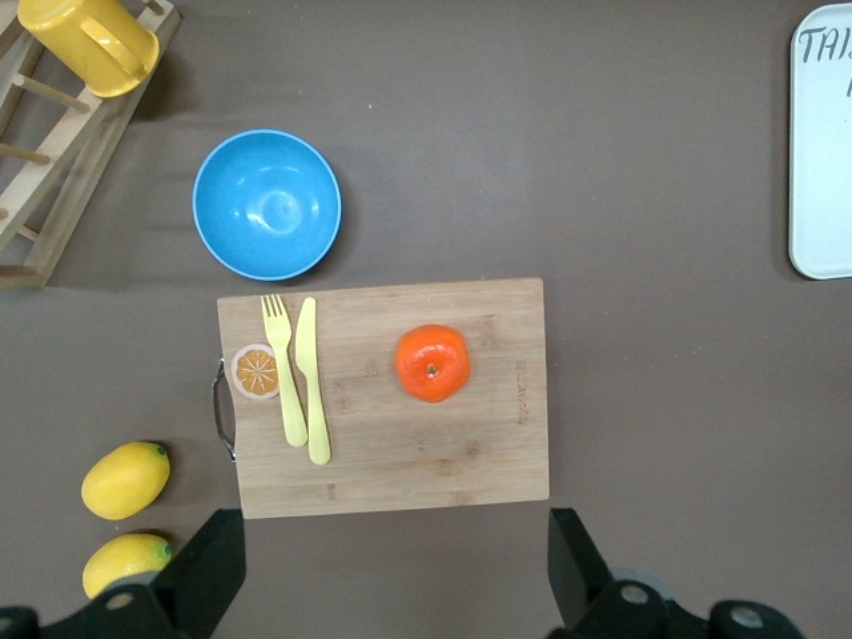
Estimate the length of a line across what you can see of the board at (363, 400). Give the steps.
Real size ~ 32.3 cm
Edges: (235, 409), (546, 388)
Size in pixels = sqrt((546 - 235)**2 + (409 - 388)**2) = 312 px
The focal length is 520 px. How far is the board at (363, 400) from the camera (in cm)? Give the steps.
Depth = focal length * real size / size in pixels = 520 * 32.3 / 312 = 53.8 cm
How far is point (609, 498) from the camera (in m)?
0.567
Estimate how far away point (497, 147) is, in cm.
51.8
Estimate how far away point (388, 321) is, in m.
0.525
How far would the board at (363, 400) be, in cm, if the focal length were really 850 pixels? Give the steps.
Depth = focal length * real size / size in pixels = 850 * 32.3 / 312 = 88.0 cm
